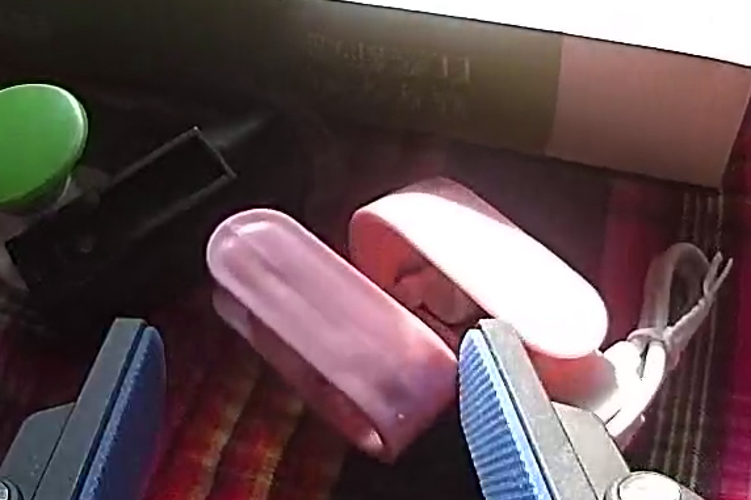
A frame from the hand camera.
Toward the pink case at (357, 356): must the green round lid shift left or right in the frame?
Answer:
right
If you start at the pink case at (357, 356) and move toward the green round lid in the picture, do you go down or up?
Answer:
up
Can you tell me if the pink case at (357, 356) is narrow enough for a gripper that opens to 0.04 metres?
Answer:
Yes.
